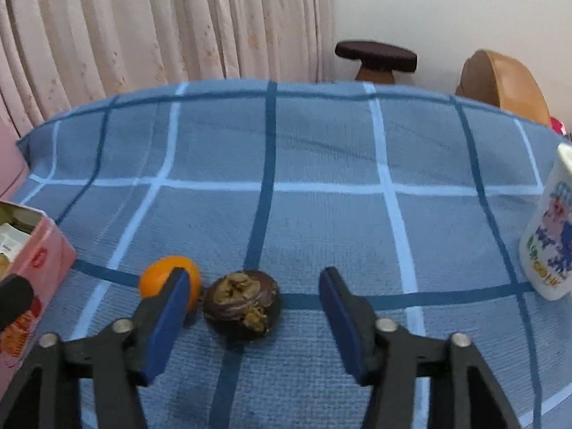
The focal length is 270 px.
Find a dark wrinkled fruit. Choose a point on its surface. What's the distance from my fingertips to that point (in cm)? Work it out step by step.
Where the fingertips would meet: pixel (255, 279), depth: about 12.9 cm
Dark wrinkled fruit: pixel (242, 303), depth: about 12.9 cm
Forward = object depth - fingertip depth = 12.9 - 12.9 = 0.0 cm
Right of the fingertips: about -0.6 cm
Down from the fingertips: about 1.3 cm
Distance = sqrt(forward^2 + right^2 + down^2) = sqrt(0.0^2 + (-0.6)^2 + 1.3^2) = 1.4 cm
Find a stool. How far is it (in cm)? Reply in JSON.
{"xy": [381, 59], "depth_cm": 147.6}
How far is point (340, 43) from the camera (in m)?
1.627
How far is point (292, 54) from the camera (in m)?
1.737
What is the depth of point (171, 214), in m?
0.216
